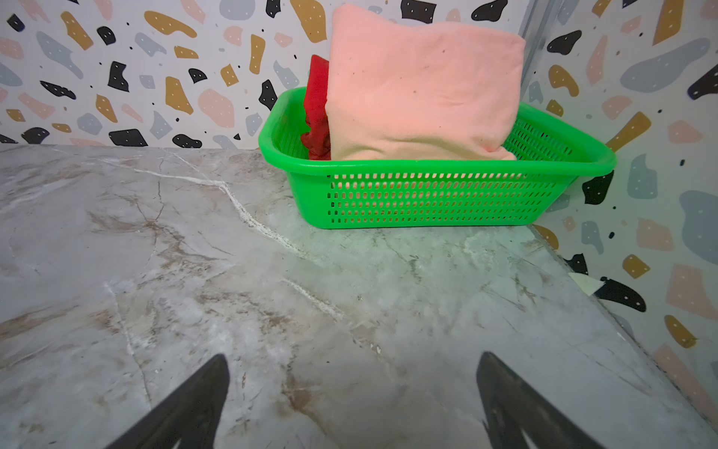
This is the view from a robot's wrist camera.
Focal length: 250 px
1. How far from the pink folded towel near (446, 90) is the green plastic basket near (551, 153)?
17.0 centimeters.
